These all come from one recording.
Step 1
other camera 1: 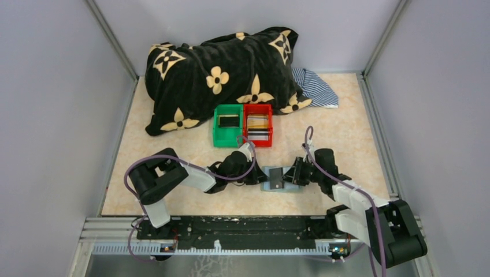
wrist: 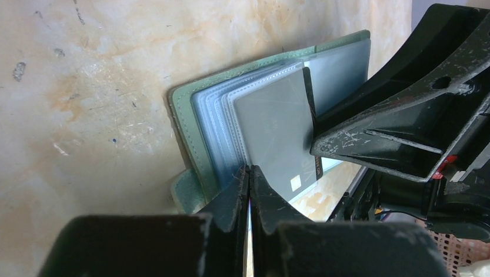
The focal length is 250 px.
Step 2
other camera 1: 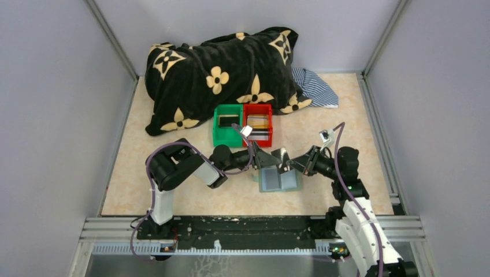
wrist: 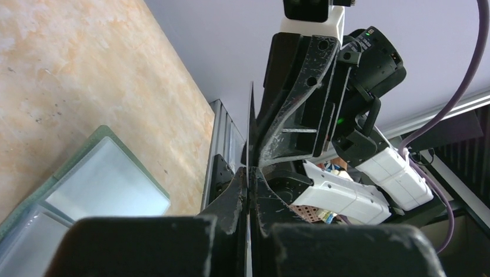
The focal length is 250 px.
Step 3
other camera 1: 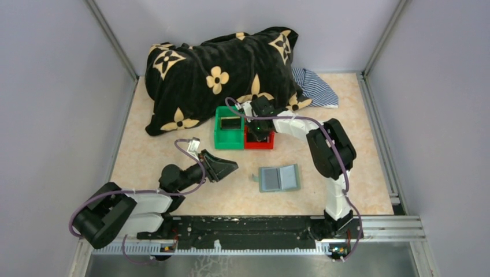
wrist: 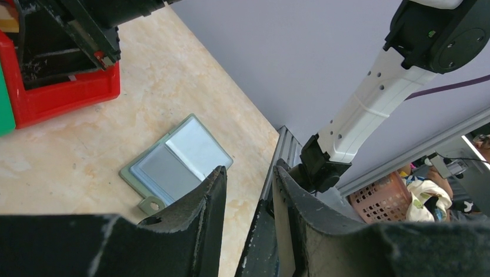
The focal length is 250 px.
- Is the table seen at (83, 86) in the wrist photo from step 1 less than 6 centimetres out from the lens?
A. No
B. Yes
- A.
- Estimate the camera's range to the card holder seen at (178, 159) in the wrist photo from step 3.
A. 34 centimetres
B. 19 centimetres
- A.
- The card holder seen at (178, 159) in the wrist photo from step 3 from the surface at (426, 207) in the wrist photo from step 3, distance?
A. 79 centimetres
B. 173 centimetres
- A.
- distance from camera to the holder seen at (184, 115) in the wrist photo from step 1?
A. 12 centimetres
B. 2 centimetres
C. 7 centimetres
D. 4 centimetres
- A.
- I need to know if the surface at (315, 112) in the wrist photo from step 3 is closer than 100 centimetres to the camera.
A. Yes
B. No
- A.
